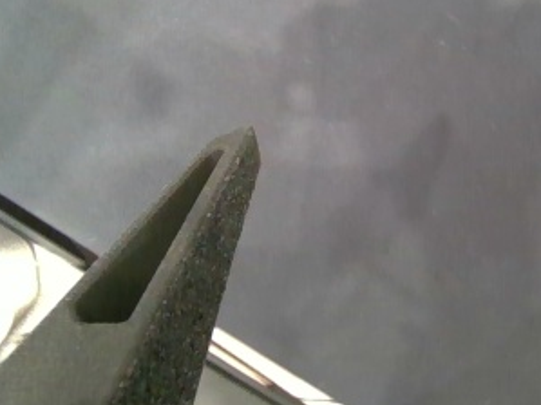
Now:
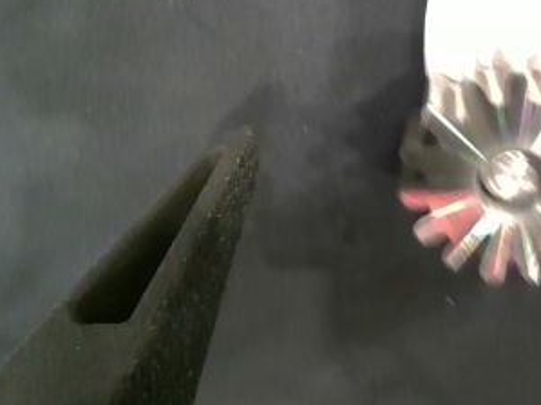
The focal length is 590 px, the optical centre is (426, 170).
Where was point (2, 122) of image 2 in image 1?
out of view
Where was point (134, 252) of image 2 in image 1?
on the gripper
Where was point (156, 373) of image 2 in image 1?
on the gripper
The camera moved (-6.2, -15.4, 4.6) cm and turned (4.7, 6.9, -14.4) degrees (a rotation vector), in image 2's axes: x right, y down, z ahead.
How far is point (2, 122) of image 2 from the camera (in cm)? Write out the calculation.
Same point in image 1: out of view, so can't triangulate
Depth by eye ~ 16.3 cm
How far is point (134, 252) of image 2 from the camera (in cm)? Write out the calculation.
Same point in image 1: it moves with the camera, so can't triangulate
Depth by eye ~ 8.9 cm
